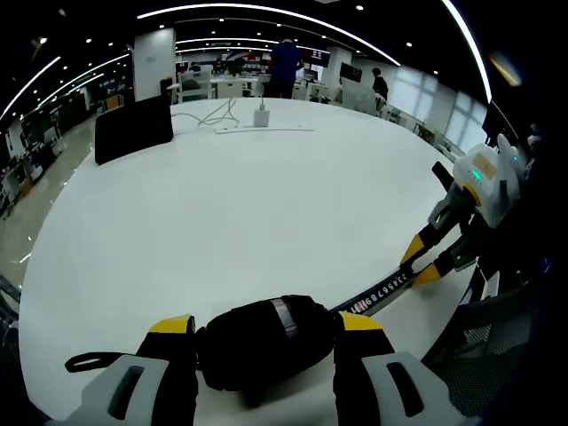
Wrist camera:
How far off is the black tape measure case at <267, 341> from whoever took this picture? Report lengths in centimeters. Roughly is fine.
7
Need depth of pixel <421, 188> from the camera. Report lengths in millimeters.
391
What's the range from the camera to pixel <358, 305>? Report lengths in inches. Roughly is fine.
6
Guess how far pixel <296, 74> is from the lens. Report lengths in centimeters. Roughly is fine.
275
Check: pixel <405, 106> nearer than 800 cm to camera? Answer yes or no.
yes
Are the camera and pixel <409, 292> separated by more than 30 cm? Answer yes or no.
no
